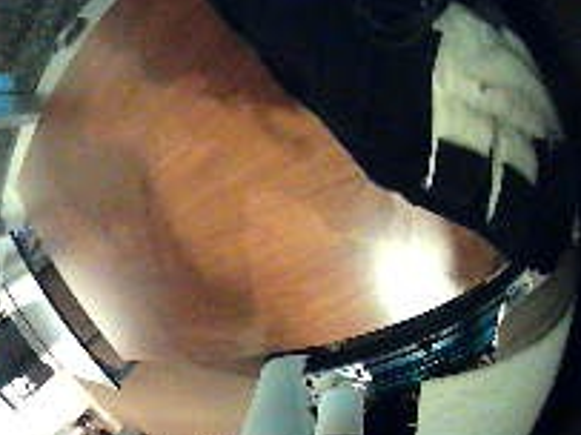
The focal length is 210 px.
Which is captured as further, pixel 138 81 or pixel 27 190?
pixel 27 190

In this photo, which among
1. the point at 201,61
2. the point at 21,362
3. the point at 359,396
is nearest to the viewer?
the point at 201,61

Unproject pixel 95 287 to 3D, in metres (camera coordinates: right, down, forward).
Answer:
(-0.404, 0.151, 0.312)

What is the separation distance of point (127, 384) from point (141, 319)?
3238 mm

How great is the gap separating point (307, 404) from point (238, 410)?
139.5cm

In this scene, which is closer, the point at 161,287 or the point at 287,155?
the point at 287,155

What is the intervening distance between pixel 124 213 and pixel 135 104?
165 millimetres

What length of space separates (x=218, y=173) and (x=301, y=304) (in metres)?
0.202

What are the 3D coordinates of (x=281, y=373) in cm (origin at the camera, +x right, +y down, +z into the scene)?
(2.1, 86.1, 105.5)

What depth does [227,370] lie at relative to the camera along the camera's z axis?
143.4cm

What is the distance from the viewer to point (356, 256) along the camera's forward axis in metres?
0.262

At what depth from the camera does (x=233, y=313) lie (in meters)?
0.298

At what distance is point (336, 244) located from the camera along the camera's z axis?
259 millimetres

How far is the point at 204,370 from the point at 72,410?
640.3 cm

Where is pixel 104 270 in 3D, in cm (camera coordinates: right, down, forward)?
(-34.7, 10.0, 29.4)

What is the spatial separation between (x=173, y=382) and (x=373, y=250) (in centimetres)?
246.4

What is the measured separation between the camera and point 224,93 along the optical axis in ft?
0.700

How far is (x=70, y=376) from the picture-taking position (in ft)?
8.324

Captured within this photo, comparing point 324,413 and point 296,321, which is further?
point 324,413

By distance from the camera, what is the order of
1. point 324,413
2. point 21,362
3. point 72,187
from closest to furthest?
point 72,187 → point 324,413 → point 21,362

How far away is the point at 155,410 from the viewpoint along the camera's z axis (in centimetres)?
197.2

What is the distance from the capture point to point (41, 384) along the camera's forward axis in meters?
1.740

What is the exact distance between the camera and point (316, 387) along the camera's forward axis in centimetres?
38.9
